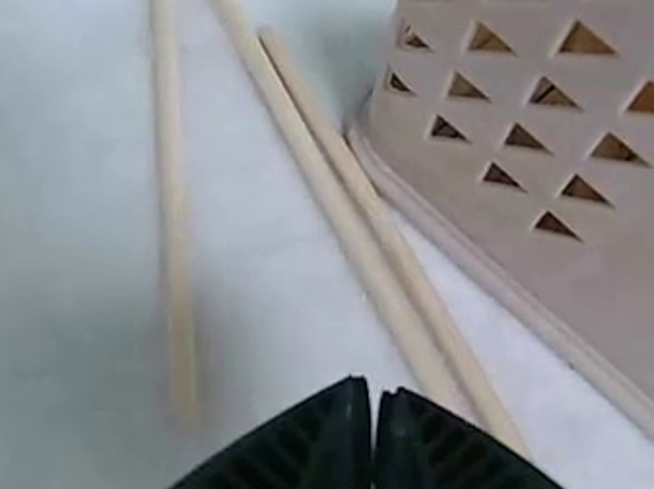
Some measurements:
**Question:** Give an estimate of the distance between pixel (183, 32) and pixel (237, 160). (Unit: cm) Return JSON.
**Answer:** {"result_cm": 4.3}

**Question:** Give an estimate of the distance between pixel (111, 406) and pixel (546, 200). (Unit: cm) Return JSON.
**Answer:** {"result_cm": 10.5}

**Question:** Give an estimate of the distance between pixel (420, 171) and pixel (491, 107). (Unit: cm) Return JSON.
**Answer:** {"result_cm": 4.1}

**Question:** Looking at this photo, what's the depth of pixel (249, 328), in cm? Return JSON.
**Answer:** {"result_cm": 21.0}

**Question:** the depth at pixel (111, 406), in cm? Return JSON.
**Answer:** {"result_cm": 19.8}

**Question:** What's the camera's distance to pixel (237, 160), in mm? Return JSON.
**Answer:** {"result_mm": 230}

